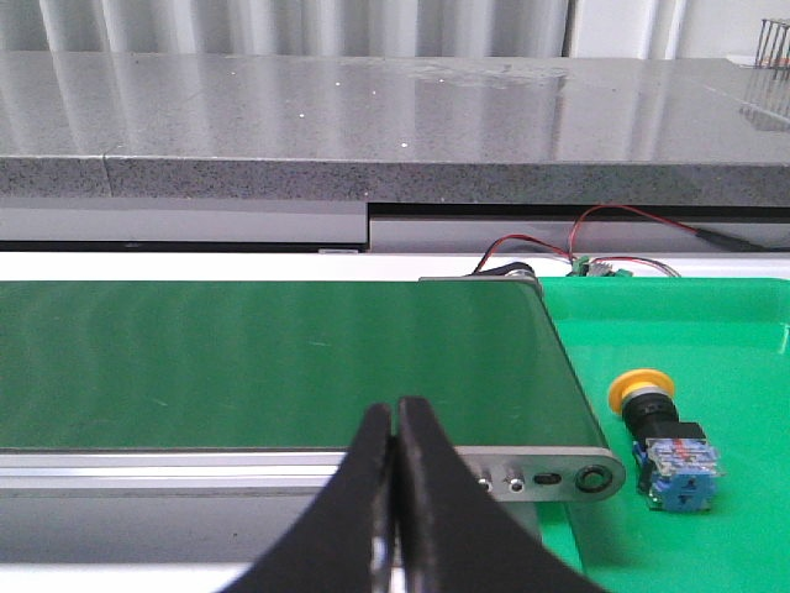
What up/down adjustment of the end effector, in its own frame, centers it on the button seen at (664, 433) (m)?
down by 0.117 m
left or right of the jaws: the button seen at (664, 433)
right
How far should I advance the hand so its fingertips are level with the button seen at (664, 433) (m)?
around 0.178 m
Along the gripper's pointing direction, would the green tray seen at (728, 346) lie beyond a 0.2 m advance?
yes
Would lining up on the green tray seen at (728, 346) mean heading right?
yes
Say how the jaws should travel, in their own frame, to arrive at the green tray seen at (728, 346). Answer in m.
right by 0.241 m; down by 0.130 m; forward by 0.306 m
